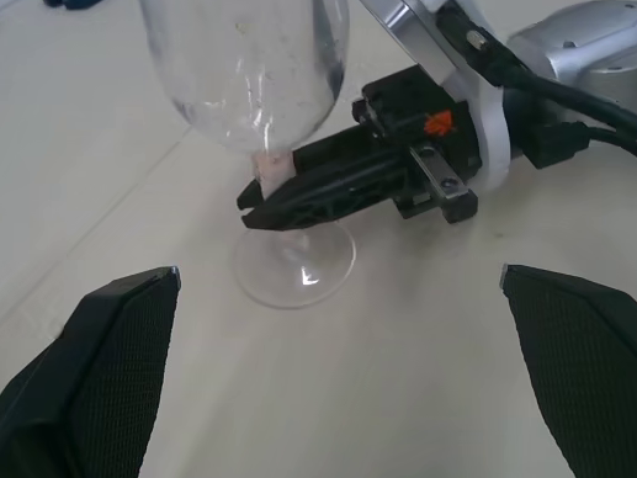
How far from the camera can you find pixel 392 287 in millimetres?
237

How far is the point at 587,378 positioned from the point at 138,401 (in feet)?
0.23

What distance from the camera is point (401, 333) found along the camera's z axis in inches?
8.72

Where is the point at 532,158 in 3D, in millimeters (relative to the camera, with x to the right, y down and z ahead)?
(90, -34, 209)

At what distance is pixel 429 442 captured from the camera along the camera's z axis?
0.19 meters

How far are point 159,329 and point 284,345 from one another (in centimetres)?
14.1

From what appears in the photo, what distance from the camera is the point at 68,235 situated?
0.964 feet

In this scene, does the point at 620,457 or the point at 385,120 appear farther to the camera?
the point at 385,120

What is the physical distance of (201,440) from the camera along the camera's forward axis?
0.655 feet

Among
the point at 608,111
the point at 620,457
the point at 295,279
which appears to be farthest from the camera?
the point at 295,279

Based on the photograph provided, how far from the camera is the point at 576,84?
0.20 m

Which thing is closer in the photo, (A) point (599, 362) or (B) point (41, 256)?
(A) point (599, 362)

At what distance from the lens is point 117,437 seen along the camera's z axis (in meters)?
0.07

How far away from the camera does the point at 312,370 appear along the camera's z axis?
0.21m

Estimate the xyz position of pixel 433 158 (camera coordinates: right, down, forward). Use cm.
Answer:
(4.6, -3.2, 19.7)

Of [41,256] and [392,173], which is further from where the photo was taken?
[41,256]

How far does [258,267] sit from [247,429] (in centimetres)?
8.4

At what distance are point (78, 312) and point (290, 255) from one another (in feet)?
0.61

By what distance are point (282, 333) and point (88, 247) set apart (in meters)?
0.14

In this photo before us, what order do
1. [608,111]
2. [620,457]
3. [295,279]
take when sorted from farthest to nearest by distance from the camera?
[295,279]
[608,111]
[620,457]

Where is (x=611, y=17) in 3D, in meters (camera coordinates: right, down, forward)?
(0.120, -0.091, 0.202)

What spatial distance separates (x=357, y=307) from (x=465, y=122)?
9.6 centimetres

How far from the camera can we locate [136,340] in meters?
0.08
